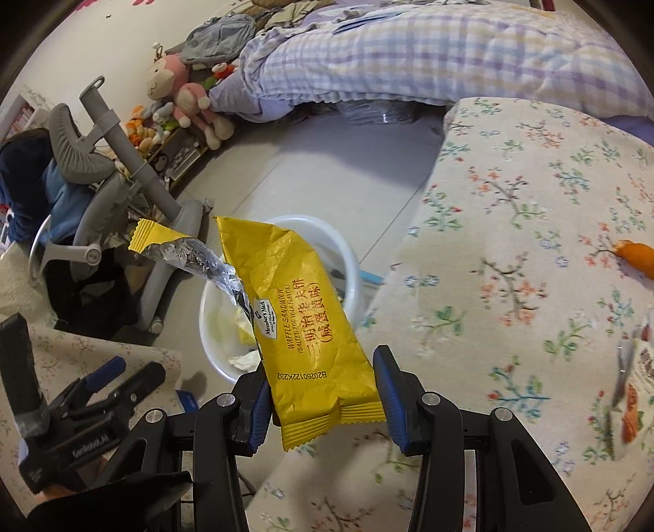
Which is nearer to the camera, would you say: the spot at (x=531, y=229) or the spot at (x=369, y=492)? the spot at (x=369, y=492)
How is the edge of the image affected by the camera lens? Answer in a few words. Dark, curved corners
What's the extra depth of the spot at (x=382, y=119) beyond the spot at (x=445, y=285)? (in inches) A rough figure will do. 23in
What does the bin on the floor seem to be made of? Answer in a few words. White plastic
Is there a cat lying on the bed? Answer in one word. No
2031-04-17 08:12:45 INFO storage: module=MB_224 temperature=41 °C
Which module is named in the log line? The module named in the log line is MB_224.
